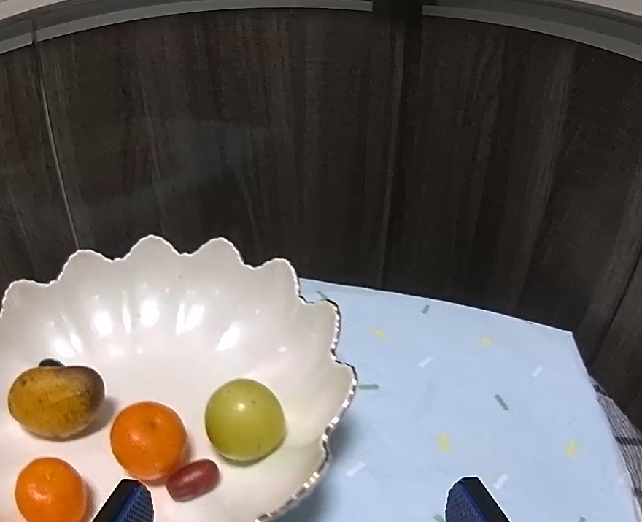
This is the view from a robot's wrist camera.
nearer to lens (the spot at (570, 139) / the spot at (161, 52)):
the spot at (570, 139)
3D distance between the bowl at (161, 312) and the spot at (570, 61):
16.8 inches
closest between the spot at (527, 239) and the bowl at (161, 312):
the bowl at (161, 312)
